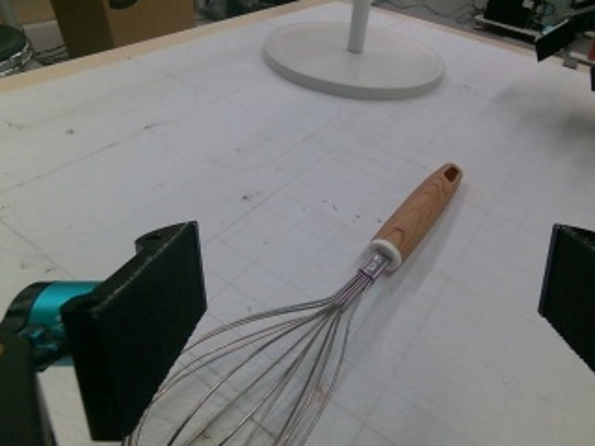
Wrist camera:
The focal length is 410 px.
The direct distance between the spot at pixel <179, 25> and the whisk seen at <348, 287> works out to 196.7 centimeters.
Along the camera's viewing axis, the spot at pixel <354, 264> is 23.1 centimeters out.
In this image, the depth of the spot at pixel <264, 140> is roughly 32.5 centimeters.
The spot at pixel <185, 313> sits 9.1 centimeters from the camera.
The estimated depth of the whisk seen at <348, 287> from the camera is 21.3 centimeters.
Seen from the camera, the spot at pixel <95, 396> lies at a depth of 6.6 centimeters.
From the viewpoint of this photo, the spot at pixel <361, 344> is 19.2 centimeters away.
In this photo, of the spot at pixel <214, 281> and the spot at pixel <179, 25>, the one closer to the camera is the spot at pixel <214, 281>.
